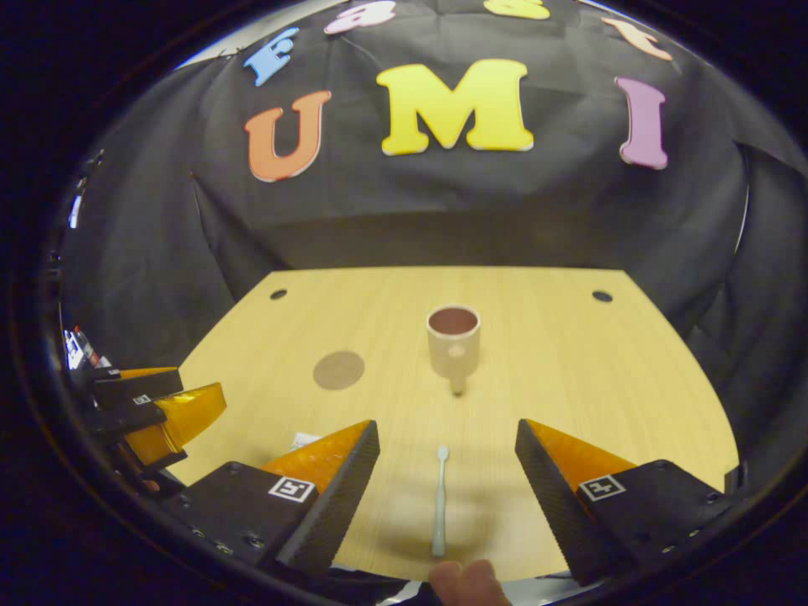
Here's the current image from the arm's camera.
(1) Tell which is farther away: the toothbrush or the cup.
Solution: The cup
(2) Let's figure out how wide the cup is. Report lengths in mm.
Solution: 70 mm
